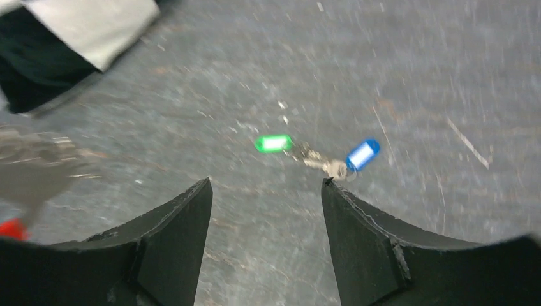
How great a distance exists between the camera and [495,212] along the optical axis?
28.3cm

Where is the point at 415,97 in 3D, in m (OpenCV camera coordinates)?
(0.189, -0.073, 0.356)

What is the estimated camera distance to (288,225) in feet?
1.042

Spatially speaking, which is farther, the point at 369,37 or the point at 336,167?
the point at 369,37

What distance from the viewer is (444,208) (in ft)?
0.964

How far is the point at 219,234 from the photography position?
1.077ft

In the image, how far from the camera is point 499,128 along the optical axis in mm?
319

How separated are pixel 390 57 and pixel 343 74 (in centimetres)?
7.1

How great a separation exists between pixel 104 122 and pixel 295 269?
37.2 cm

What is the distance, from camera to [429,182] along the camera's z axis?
1.011 ft

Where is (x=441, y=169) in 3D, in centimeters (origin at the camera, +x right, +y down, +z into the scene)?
(19.6, 1.8, 31.1)

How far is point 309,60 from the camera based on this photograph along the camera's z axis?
0.416 meters

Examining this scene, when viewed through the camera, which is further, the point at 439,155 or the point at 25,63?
the point at 25,63

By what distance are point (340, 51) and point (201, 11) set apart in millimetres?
278

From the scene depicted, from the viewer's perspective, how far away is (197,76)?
44.6cm

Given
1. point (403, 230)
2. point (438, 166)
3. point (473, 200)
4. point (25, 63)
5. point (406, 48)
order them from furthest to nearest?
point (25, 63), point (406, 48), point (438, 166), point (473, 200), point (403, 230)

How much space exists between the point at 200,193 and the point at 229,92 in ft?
1.042

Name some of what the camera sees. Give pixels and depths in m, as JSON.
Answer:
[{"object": "green-headed silver key", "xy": [273, 143], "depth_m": 0.363}, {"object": "grey table", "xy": [415, 76], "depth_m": 0.369}]
